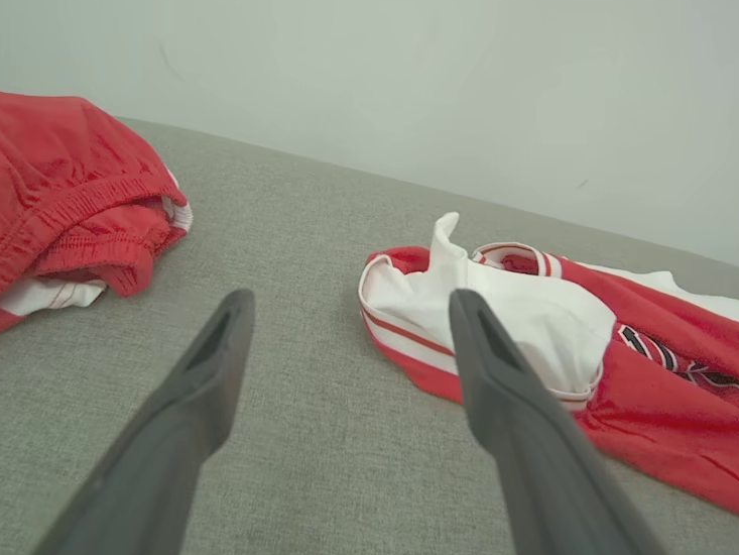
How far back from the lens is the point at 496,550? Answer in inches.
Maybe 8.4 in.
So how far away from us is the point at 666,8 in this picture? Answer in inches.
Approximately 21.9 in.
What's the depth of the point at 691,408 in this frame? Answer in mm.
Estimated at 273 mm.
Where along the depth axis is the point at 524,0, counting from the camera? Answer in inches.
21.6 in or so.
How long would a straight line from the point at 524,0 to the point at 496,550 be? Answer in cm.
I'd say 56.0 cm.
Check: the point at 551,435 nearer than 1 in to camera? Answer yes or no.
no
